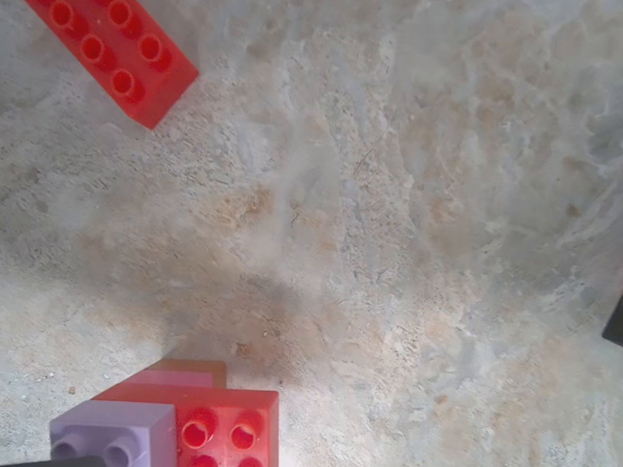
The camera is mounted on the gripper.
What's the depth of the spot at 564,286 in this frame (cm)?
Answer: 18.5 cm
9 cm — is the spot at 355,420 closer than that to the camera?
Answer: No
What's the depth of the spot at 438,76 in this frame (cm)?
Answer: 19.3 cm
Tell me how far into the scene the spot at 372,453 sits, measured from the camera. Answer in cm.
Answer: 19.2 cm
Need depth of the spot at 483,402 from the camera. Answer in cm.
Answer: 18.8 cm
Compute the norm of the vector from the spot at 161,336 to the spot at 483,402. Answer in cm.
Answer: 15.1 cm
